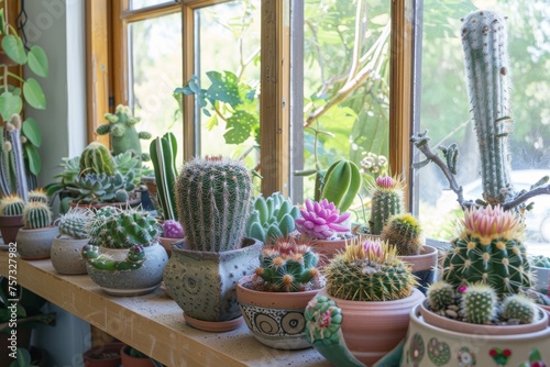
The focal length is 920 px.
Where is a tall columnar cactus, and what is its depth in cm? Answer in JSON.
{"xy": [213, 202], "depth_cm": 132.7}
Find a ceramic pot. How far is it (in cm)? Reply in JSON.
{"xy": [210, 284], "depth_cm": 132.0}
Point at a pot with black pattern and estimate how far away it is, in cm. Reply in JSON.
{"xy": [275, 314], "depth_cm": 123.6}
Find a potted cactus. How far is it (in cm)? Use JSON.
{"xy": [212, 243], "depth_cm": 135.5}
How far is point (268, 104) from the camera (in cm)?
177.7
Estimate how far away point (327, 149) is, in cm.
177.1
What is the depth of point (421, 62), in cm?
156.9
